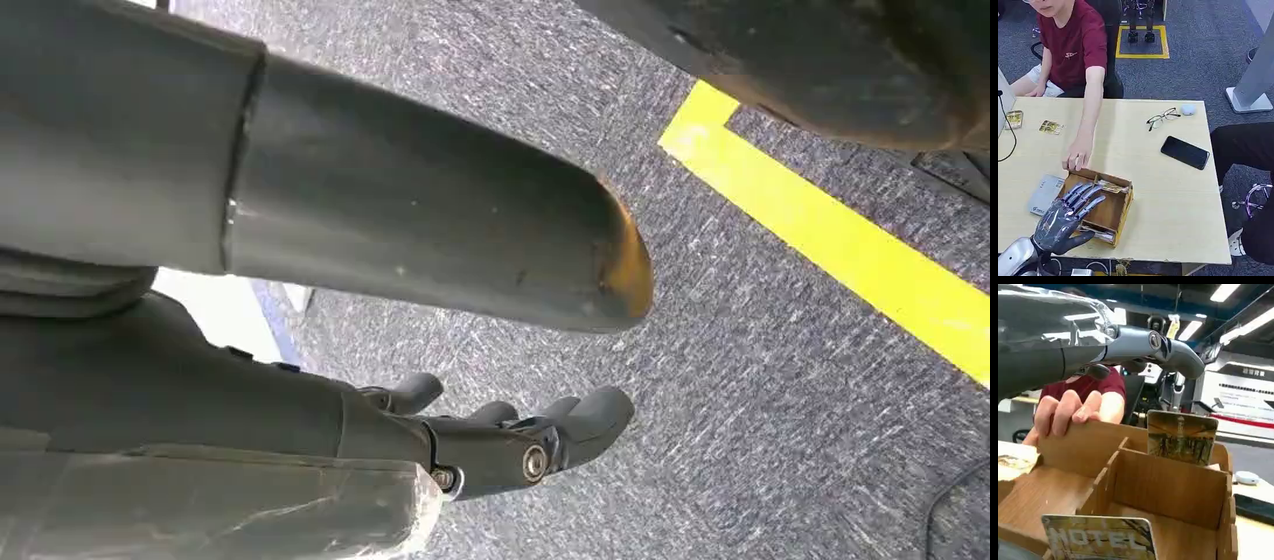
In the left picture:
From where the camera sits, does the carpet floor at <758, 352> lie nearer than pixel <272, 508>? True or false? false
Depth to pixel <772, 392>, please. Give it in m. 0.542 m
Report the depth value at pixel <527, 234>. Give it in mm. 145 mm
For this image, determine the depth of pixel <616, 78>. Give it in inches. 25.4 in
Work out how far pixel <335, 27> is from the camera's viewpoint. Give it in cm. 112.6 cm
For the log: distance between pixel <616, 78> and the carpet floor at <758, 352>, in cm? 37.5 cm
